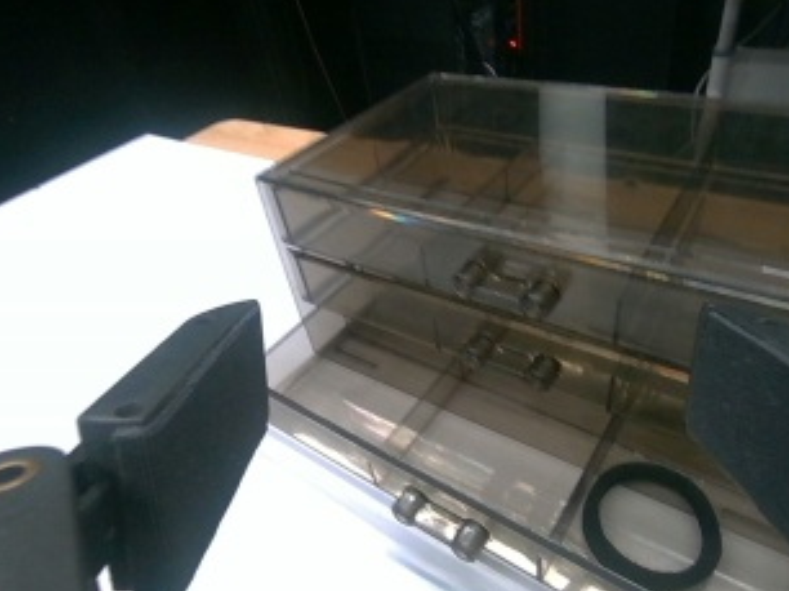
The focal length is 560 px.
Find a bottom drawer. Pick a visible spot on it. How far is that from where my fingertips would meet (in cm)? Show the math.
Where the fingertips would meet: pixel (458, 329), depth ≈ 11.2 cm
Bottom drawer: pixel (480, 414), depth ≈ 24.7 cm
Ahead = object depth − fingertip depth = 24.7 − 11.2 = 13.5 cm
Right of the fingertips ≈ 2.0 cm
Down from the fingertips ≈ 4.5 cm
Total distance = √(ahead² + right² + down²) = √(13.5² + 2.0² + 4.5²) = 14.4 cm
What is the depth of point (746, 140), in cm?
23.0
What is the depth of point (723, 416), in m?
0.087
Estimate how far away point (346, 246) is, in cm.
22.6
